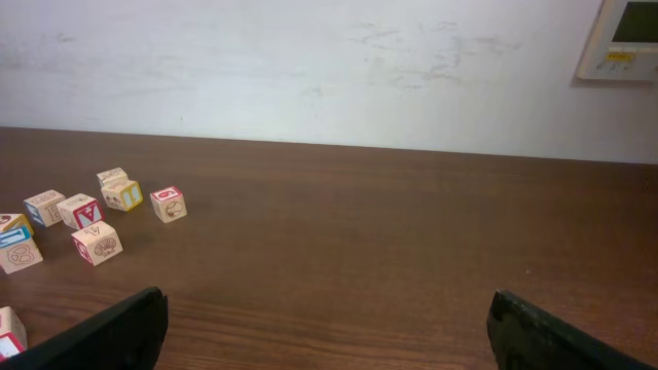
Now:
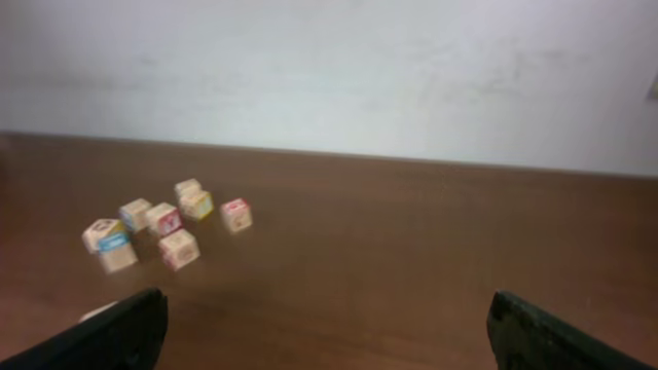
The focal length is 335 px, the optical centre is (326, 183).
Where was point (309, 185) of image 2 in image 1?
[253, 173]
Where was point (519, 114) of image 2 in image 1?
[462, 100]
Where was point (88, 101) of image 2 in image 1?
out of view
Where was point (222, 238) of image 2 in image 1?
[152, 231]
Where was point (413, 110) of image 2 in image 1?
[360, 96]
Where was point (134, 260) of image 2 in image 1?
[38, 258]
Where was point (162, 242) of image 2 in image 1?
[74, 236]
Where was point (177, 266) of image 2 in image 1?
[94, 263]
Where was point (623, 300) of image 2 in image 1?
[560, 271]
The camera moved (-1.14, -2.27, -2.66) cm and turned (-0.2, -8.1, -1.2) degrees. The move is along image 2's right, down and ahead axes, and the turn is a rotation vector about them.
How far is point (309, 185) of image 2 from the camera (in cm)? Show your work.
Match in image 1: (253, 173)
Lens distortion: small
Without the rotation = (253, 173) rotated by (0.2, 8.1, 1.2) degrees = (302, 171)
Shift in y = 171 − 185 = -14 px
Pixels from centre = 171 − 183 = -12 px
Depth = (focal length × move down − pixels from centre × move ahead) ÷ shift = (335 × (-2.27) − (-12) × (-2.66)) ÷ (-14) = (-760.45 − 31.92) ÷ (-14) = -792.37 ÷ (-14) = 56.6 cm
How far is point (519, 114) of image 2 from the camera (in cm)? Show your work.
Match in image 1: (462, 100)
Lens distortion: small
Without the rotation = (462, 100) rotated by (0.2, 8.1, 1.2) degrees = (523, 96)
Shift in y = 96 − 114 = -18 px
Pixels from centre = 96 − 183 = -87 px
Depth = (focal length × move down − pixels from centre × move ahead) ÷ shift = (335 × (-2.27) − (-87) × (-2.66)) ÷ (-18) = (-760.45 − 231.42) ÷ (-18) = -991.87 ÷ (-18) = 55.1 cm
